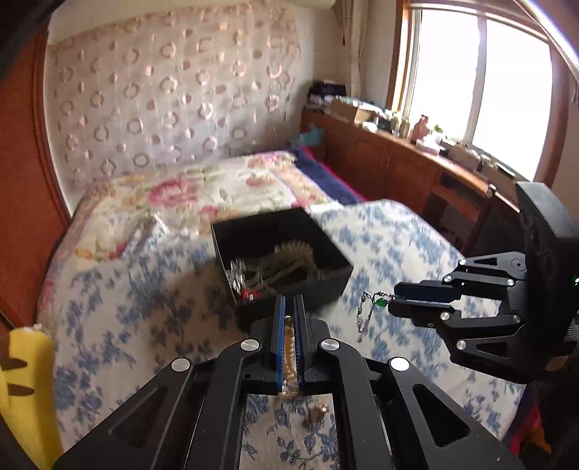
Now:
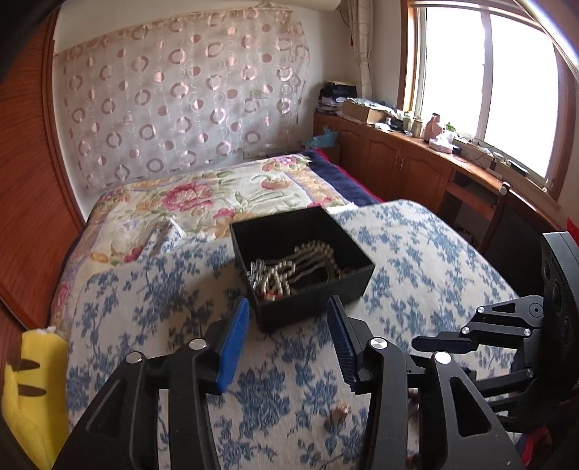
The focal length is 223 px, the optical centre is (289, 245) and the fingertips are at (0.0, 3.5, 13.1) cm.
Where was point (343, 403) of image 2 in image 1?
[321, 402]
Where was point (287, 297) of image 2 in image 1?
[266, 297]
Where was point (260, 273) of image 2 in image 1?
[240, 272]
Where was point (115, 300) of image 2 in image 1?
[99, 298]
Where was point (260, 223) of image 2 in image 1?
[241, 221]
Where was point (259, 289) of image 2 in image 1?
[239, 288]
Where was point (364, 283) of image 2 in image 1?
[342, 284]
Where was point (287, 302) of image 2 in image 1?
[266, 302]
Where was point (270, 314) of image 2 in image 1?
[249, 314]
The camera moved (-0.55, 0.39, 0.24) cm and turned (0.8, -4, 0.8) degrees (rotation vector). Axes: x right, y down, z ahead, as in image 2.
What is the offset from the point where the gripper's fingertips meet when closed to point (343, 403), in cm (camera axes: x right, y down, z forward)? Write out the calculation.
Match in image 1: (321, 402)
Lens distortion: too large to triangulate
Depth ~ 16.1 cm
Right of the camera ~ 4.9 cm
Down from the camera ~ 14.3 cm
From the fingertips = (right, down, depth) - fingertips = (4.9, 14.3, 16.1) - (0.0, 3.5, 13.1) = (4.9, 10.8, 3.0) cm
Between the fingers? no
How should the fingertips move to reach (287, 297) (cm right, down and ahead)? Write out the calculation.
Match in image 1: (266, 297)
Lens distortion: small
Corrected for the turn = (266, 297) rotated by (-0.8, 4, -0.8) degrees = (282, 300)
Disparity in x = 282 - 287 = -5 px, too small to triangulate
Depth ~ 18.8 cm
Right of the camera = (x - centre x) * depth / focal length = (287 - 289) * 18.8 / 223 = -0.2 cm
Down from the camera = (y - centre y) * depth / focal length = (297 - 245) * 18.8 / 223 = 4.4 cm
From the fingertips = (right, down, depth) - fingertips = (-0.2, 4.4, 18.8) - (0.0, 3.5, 13.1) = (-0.2, 0.9, 5.7) cm
Between the fingers? no
